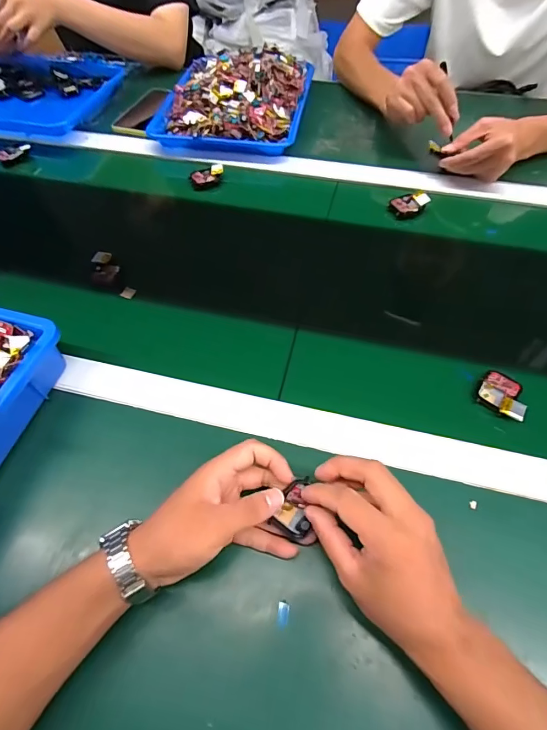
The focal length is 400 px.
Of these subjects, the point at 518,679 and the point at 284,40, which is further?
the point at 284,40

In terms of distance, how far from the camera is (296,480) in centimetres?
32.5

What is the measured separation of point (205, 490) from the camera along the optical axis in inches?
11.94

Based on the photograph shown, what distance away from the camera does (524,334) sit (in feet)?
3.59

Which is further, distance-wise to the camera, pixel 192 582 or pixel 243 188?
pixel 243 188

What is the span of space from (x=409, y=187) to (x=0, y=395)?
0.58 meters

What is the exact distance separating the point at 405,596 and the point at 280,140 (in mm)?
640

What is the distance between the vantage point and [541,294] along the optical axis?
1.04m

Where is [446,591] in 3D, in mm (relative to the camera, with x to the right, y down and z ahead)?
(115, 150, 267)

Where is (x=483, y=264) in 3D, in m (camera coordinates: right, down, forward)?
(0.603, -0.288, 1.156)

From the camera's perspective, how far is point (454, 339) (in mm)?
1251

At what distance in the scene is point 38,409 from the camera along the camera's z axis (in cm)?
41.1

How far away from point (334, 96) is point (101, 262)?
21.60 inches

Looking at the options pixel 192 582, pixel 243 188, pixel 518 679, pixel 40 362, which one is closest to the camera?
pixel 518 679

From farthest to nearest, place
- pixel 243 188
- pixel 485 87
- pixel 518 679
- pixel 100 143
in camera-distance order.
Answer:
pixel 485 87 → pixel 100 143 → pixel 243 188 → pixel 518 679

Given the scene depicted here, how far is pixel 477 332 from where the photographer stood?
120.2 centimetres

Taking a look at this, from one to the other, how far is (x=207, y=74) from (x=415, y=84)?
0.38 meters

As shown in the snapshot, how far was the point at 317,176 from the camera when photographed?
625 millimetres

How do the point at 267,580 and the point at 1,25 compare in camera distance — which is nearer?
the point at 267,580

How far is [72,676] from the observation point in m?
0.29

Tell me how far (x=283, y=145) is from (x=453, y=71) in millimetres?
419

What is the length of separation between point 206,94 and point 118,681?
0.81 m

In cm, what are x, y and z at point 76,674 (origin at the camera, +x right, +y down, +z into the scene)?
(-14.3, 22.5, 29.2)
